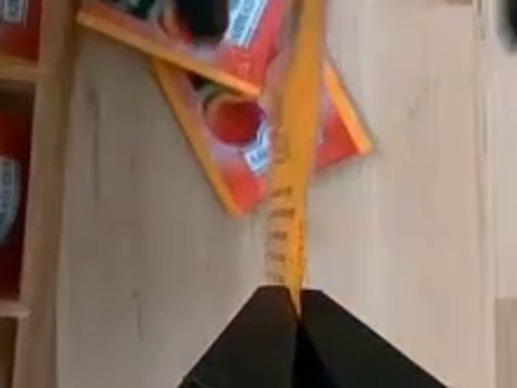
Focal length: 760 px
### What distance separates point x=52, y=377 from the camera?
29.2 cm

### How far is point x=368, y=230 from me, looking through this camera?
31.6 cm

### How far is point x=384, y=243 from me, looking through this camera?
31.7 cm

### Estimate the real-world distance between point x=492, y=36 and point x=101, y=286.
19.5 cm

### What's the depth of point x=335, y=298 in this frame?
31.3 cm

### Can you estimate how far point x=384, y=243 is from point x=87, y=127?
13.0 cm

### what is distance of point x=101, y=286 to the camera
29.6 cm

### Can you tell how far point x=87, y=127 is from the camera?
29.7 cm

